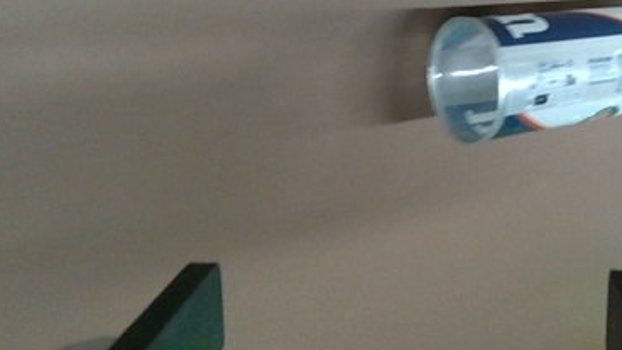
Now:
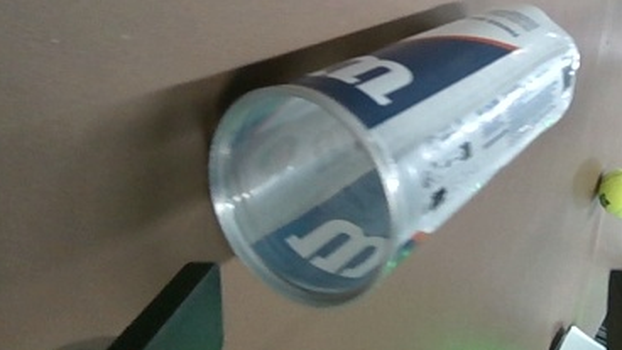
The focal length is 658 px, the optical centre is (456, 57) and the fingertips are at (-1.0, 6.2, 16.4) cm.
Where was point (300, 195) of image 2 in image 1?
[471, 83]
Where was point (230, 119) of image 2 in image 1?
[442, 31]
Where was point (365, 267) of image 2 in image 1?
[488, 128]
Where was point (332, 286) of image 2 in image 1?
[470, 135]
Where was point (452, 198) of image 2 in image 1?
[555, 105]
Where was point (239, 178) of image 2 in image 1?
[443, 65]
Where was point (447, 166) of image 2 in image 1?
[551, 83]
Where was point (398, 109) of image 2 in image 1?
[524, 41]
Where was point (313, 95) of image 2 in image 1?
[479, 24]
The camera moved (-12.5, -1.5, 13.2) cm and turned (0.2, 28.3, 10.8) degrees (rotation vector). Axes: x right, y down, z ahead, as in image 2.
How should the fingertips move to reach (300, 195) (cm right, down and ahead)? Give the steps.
Match in image 1: (471, 83)
Lens distortion: small
With the camera's turn undone = (471, 83) rotated by (-0.2, -28.3, -10.8) degrees = (129, 119)
Shift in x = 129 − 300 = -171 px
Pixels from centre = 129 − 456 = -327 px
Depth = (focal length × move right − pixels from centre × move ahead) ÷ shift = (658 × (-12.5) − (-327) × 13.2) ÷ (-171) = (-8225 − (-4316.4)) ÷ (-171) = -3908.6 ÷ (-171) = 22.9 cm
Right of the camera = (x − centre x) × depth ÷ focal length = (300 − 456) × 22.9 ÷ 658 = -5.4 cm
Down from the camera = (y − centre y) × depth ÷ focal length = (195 − 57) × 22.9 ÷ 658 = 4.8 cm
From the fingertips = (right, down, depth) − fingertips = (-5.4, 4.8, 22.9) − (-1.0, 6.2, 16.4) = (-4.4, -1.4, 6.5) cm
Between the fingers? no
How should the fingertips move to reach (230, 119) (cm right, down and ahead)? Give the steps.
Match in image 1: (442, 31)
Lens distortion: small
With the camera's turn undone = (442, 31) rotated by (-0.2, -28.3, -10.8) degrees = (80, 67)
Shift in x = 80 − 230 = -150 px
Pixels from centre = 80 − 456 = -376 px
Depth = (focal length × move right − pixels from centre × move ahead) ÷ shift = (658 × (-12.5) − (-376) × 13.2) ÷ (-150) = (-8225 − (-4963.2)) ÷ (-150) = -3261.8 ÷ (-150) = 21.7 cm
Right of the camera = (x − centre x) × depth ÷ focal length = (230 − 456) × 21.7 ÷ 658 = -7.5 cm
Down from the camera = (y − centre y) × depth ÷ focal length = (119 − 57) × 21.7 ÷ 658 = 2.0 cm
From the fingertips = (right, down, depth) − fingertips = (-7.5, 2.0, 21.7) − (-1.0, 6.2, 16.4) = (-6.5, -4.2, 5.3) cm
Between the fingers? no
